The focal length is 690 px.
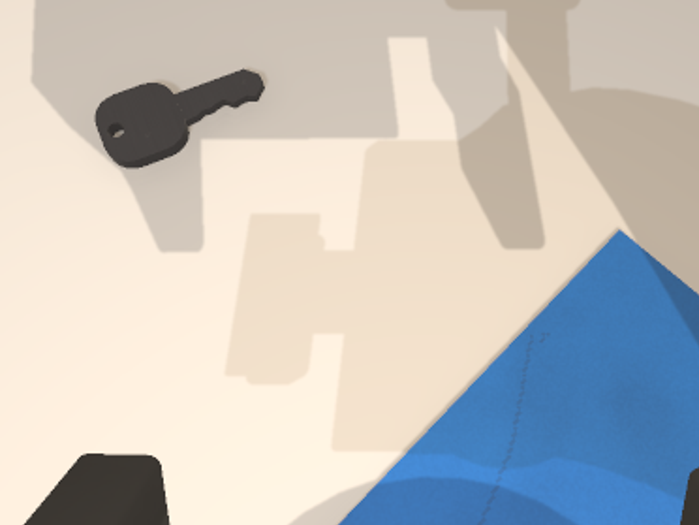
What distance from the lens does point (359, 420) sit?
145mm

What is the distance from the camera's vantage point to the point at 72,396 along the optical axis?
0.152m

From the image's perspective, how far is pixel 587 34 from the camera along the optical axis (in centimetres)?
17.7

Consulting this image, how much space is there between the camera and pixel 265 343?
0.153m

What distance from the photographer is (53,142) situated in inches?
6.94

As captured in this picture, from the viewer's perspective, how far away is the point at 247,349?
153mm

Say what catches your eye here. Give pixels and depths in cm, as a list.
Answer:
- key (166, 115): 17.3 cm

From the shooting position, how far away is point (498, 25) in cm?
18.0

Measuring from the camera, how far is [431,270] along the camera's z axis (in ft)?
0.514
